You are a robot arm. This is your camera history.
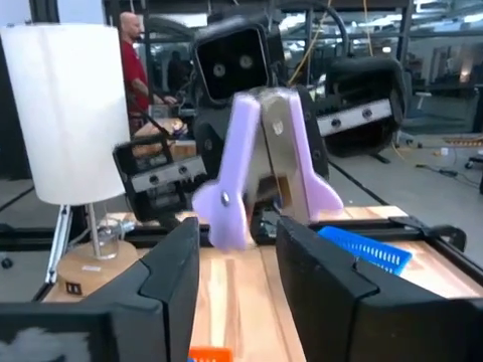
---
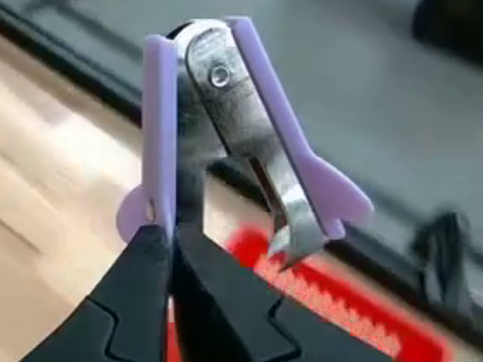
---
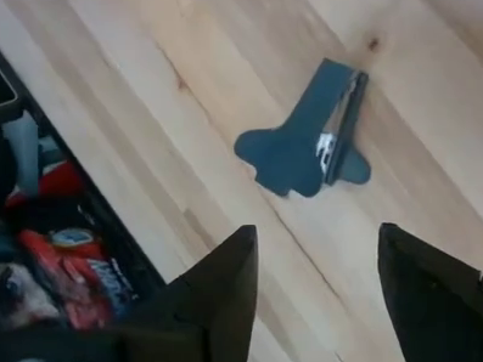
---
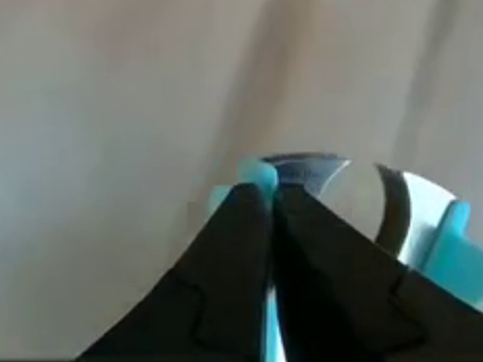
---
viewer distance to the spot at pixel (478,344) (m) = 0.06
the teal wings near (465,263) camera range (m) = 0.17
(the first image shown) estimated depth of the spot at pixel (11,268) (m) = 1.96
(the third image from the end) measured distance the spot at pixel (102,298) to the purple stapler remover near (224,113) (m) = 0.07
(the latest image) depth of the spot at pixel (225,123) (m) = 0.16
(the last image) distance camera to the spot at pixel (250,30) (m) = 0.16
